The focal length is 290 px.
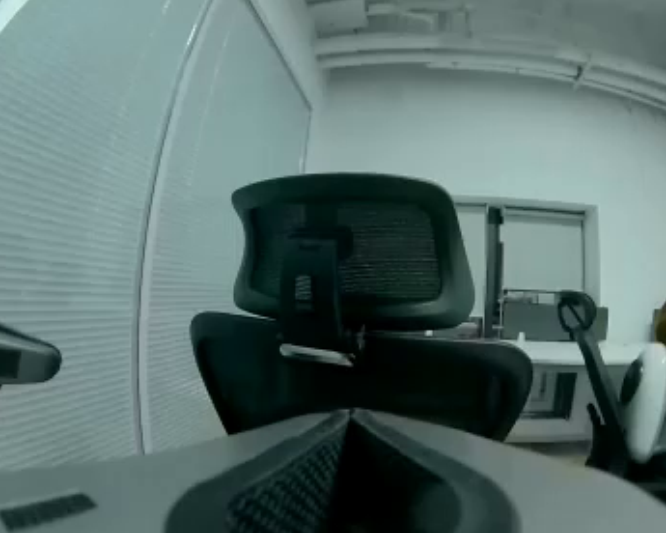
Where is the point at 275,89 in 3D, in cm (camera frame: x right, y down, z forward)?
(-34.7, -103.4, 155.1)

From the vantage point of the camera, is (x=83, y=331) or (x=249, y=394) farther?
(x=83, y=331)

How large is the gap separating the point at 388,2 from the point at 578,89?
180.1cm

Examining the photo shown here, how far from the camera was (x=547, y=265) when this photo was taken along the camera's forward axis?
2023 mm

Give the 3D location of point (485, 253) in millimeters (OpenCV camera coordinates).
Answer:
(1199, -100, 2125)

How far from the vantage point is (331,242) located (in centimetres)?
28.3

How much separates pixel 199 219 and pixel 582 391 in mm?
2962

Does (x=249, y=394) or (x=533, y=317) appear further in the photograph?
(x=533, y=317)

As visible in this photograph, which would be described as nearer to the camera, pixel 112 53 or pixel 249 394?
pixel 249 394

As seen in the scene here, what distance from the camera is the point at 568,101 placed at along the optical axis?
6.166 feet

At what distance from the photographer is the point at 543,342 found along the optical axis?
168.7cm

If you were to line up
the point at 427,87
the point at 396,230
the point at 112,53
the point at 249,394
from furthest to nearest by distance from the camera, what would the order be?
1. the point at 427,87
2. the point at 112,53
3. the point at 249,394
4. the point at 396,230

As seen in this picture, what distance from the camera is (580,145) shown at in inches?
72.29

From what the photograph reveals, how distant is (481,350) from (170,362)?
1.031 metres

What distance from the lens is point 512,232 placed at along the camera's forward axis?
2117 millimetres

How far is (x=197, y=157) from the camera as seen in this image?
3.387 ft

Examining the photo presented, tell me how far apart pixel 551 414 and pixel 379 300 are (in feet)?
9.172

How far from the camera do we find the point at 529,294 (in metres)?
2.044

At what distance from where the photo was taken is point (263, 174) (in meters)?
1.537

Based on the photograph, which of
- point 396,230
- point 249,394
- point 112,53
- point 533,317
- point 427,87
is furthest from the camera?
point 427,87

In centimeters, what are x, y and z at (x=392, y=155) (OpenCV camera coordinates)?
(47.2, -88.9, 221.4)

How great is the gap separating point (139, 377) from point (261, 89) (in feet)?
4.745

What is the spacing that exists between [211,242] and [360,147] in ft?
5.212
